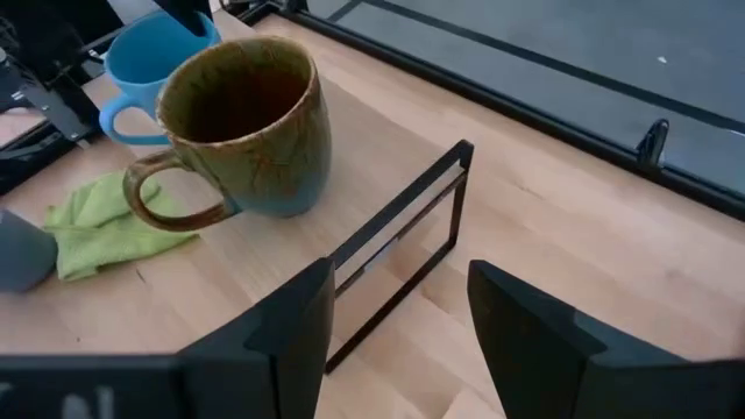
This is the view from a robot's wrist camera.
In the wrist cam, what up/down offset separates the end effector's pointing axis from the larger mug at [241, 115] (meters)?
0.023 m up
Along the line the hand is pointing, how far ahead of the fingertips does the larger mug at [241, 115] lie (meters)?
around 0.189 m
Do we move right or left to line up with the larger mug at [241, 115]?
left
